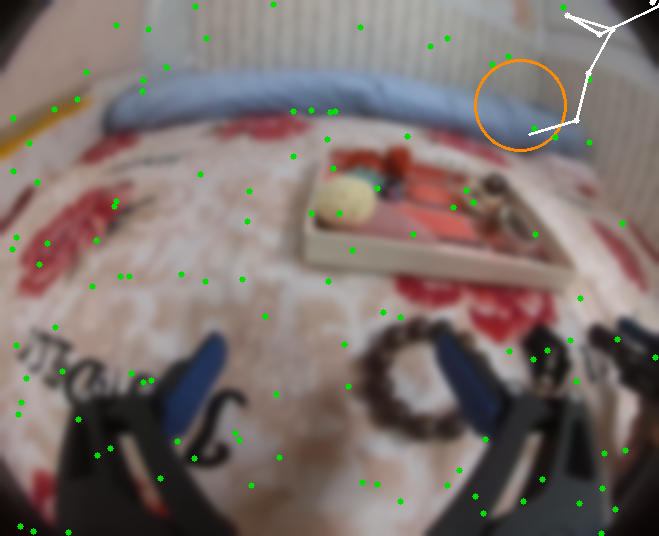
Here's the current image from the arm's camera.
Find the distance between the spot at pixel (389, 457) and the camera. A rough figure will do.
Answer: The camera sees the spot at pixel (389, 457) at a depth of 0.11 meters.
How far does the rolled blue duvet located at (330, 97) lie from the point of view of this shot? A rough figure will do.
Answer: The rolled blue duvet located at (330, 97) has a depth from the camera of 0.65 meters.
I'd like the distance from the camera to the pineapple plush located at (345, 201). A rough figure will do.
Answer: From where the picture was taken, the pineapple plush located at (345, 201) is about 0.23 meters away.
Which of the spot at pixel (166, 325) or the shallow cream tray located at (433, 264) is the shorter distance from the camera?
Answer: Weighing the spot at pixel (166, 325) against the shallow cream tray located at (433, 264) for camera distance, the nearer is the spot at pixel (166, 325).
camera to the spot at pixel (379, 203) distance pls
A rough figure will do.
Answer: Measured from the camera, the spot at pixel (379, 203) is 0.25 meters away.
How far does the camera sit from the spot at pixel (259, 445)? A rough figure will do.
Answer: The spot at pixel (259, 445) is at a depth of 0.11 meters.
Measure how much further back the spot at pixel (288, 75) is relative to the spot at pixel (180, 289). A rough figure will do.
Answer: Seen from the camera, the spot at pixel (288, 75) lies further off than the spot at pixel (180, 289) by about 0.45 meters.
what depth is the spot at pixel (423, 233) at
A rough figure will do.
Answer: Seen from the camera, the spot at pixel (423, 233) lies at a depth of 0.24 meters.
